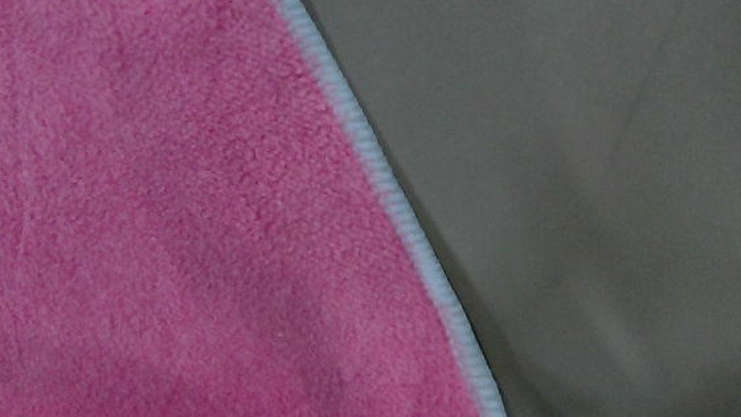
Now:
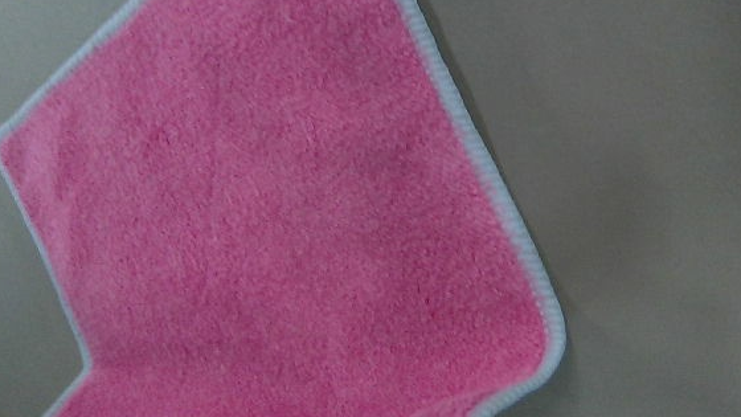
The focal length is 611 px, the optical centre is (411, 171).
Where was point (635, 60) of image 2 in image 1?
out of view
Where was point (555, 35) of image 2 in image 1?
out of view
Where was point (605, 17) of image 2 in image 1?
out of view
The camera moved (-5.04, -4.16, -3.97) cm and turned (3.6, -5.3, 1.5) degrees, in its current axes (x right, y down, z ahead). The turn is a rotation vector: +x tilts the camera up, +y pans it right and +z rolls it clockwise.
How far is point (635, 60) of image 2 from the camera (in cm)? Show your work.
Same point in image 1: out of view, so can't triangulate
Depth: about 17.2 cm
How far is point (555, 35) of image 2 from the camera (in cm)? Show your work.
Same point in image 1: out of view, so can't triangulate
Depth: about 18.2 cm
